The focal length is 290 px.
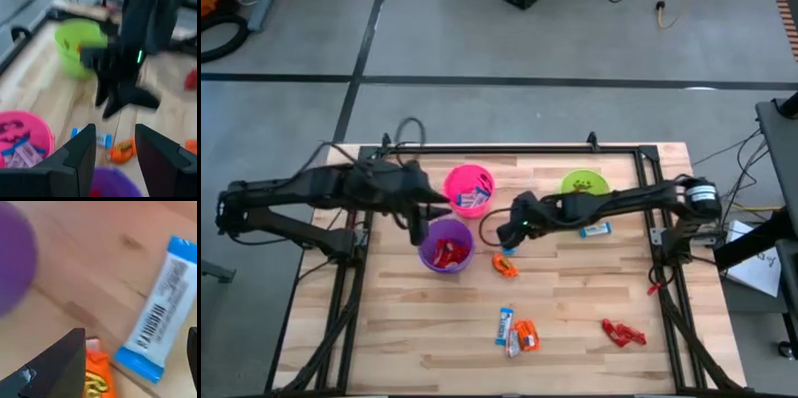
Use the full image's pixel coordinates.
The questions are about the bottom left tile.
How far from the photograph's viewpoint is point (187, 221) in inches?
7.97

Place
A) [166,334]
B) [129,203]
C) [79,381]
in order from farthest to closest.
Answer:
[129,203] → [166,334] → [79,381]

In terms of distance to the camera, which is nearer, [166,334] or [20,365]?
[166,334]

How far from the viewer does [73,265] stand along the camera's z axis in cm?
23.7

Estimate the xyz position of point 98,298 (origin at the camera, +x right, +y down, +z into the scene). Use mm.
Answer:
(0, -1, 227)

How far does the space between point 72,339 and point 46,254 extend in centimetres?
16.8

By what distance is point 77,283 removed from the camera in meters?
0.235

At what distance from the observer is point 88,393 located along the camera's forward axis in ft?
0.649

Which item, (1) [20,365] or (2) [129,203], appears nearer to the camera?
(2) [129,203]

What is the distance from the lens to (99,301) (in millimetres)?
226

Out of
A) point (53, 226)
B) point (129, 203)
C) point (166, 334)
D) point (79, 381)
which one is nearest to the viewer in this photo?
point (79, 381)

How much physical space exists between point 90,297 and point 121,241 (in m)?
0.049

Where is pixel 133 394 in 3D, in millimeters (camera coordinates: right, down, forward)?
(25, 68, 210)

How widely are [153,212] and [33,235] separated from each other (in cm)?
10.4

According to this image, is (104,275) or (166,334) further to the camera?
(104,275)

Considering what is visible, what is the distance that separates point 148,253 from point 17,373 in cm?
16.1

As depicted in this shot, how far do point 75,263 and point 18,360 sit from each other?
0.095m

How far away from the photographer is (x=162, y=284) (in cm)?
20.0

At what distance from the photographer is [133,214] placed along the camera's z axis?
0.220 meters

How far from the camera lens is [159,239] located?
0.210 metres

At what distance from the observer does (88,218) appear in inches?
9.26

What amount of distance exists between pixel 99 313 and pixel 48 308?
0.152 ft

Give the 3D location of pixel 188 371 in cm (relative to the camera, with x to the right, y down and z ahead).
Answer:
(6.1, 4.8, 19.5)
